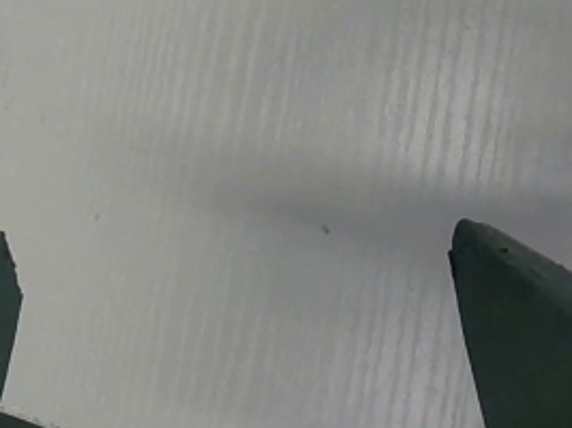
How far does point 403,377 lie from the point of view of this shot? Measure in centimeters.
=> About 24.2 centimeters
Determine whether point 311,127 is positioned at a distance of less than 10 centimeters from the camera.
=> No
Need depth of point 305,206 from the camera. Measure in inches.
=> About 9.6 inches
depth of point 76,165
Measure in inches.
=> About 10.4 inches
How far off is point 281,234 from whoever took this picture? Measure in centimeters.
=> About 24.7 centimeters
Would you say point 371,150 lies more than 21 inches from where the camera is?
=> No
